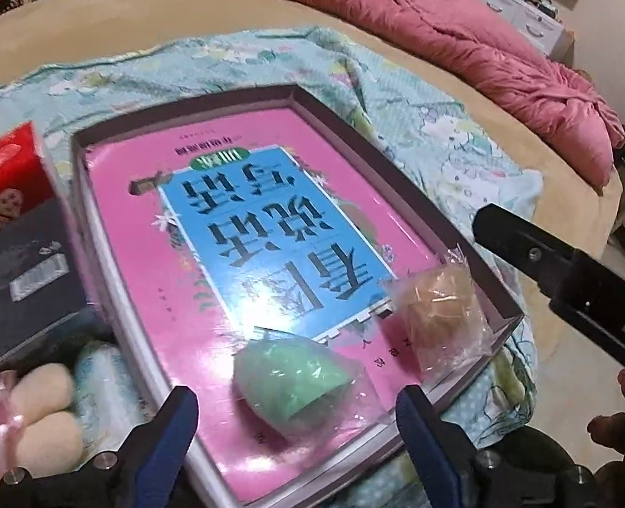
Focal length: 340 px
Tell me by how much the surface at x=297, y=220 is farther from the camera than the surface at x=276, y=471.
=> 4.1 in
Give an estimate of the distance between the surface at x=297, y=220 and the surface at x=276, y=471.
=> 6.5 in
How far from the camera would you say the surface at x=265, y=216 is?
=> 9.4 in
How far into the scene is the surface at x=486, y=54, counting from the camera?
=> 21.8 in
